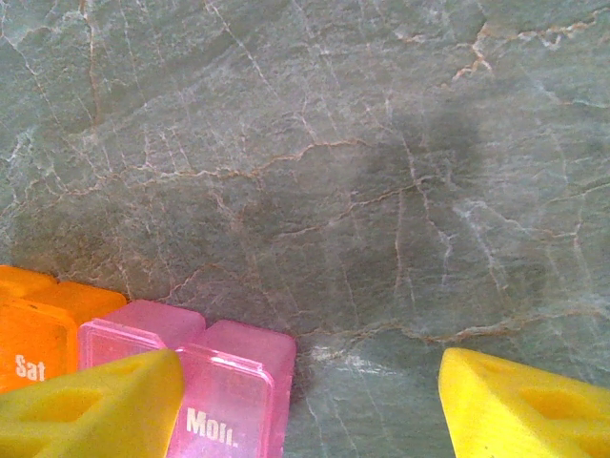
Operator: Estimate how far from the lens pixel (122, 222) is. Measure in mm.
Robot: 117 millimeters
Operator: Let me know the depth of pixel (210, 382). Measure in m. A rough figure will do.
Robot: 0.09 meters
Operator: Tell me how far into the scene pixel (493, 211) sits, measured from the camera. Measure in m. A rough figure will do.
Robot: 0.09 meters
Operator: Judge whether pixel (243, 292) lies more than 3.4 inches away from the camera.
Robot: yes
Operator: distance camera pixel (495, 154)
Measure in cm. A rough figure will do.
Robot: 9 centimeters
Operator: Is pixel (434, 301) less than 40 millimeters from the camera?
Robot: no
